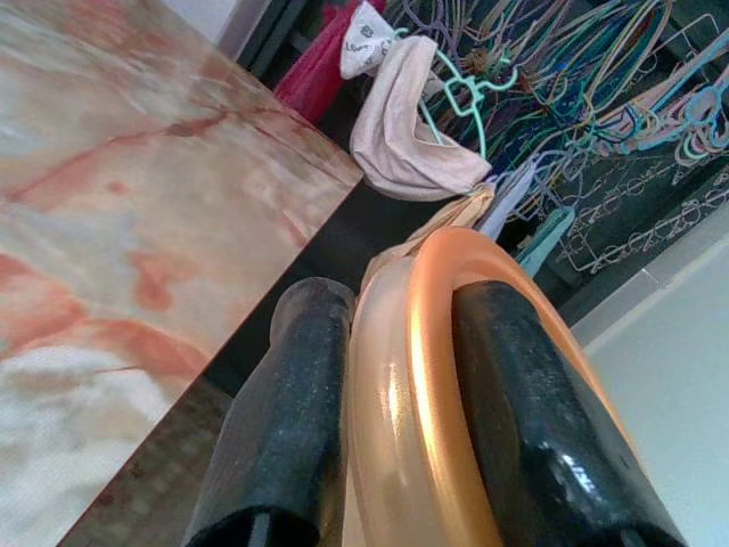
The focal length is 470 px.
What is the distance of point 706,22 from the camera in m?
0.661

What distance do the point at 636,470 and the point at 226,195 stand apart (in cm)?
32.8

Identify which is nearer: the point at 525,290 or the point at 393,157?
the point at 525,290

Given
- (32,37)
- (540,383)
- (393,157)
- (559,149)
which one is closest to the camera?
(540,383)

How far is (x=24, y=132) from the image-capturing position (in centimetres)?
24.7

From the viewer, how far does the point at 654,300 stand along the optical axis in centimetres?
77.6

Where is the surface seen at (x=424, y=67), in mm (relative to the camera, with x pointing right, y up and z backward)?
(77, 278, -616)

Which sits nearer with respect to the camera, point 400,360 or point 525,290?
point 400,360

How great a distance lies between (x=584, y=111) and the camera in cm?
71.1

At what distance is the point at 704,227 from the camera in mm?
793

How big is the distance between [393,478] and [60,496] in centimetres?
12.6

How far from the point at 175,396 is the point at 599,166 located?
0.775 metres

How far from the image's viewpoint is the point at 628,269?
835 mm

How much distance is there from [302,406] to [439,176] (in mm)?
580

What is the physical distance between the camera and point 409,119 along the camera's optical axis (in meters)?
0.618

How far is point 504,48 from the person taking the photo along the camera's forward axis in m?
0.683

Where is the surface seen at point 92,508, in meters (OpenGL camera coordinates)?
(-0.087, -0.074, -0.145)

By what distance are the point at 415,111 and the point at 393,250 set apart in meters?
0.190

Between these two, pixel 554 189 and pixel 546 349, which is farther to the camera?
pixel 554 189

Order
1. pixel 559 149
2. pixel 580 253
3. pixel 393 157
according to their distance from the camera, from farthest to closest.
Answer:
1. pixel 580 253
2. pixel 559 149
3. pixel 393 157

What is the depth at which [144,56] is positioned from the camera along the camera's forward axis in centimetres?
43.3

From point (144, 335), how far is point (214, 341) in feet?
0.116

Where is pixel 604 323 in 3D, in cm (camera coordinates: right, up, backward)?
(42.7, -8.7, -82.5)
